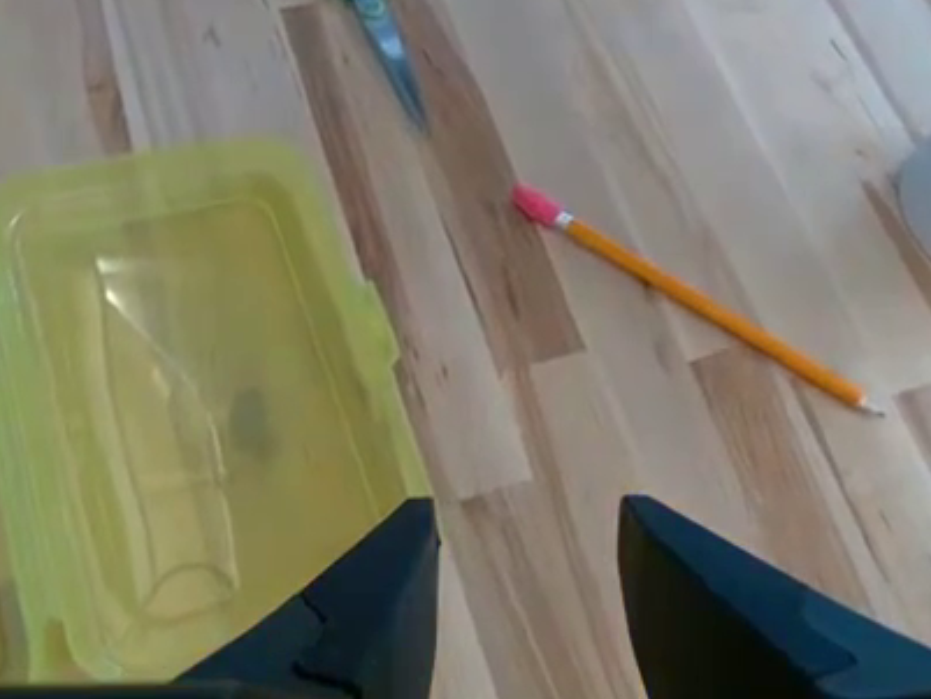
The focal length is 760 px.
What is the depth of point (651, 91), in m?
0.412
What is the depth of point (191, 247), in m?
0.349
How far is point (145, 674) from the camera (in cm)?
28.4
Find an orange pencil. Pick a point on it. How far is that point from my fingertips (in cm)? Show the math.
Where the fingertips would meet: at (542, 529), depth ~ 10.9 cm
Orange pencil: at (542, 210), depth ~ 37.1 cm
Forward = object depth - fingertip depth = 37.1 - 10.9 = 26.2 cm
Right of the fingertips ~ 2.5 cm
Down from the fingertips ~ -11.2 cm
Straight-line distance = sqrt(forward**2 + right**2 + down**2) = sqrt(26.2**2 + 2.5**2 + (-11.2)**2) = 28.6 cm
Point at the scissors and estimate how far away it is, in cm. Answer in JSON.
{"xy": [384, 33], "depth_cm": 40.5}
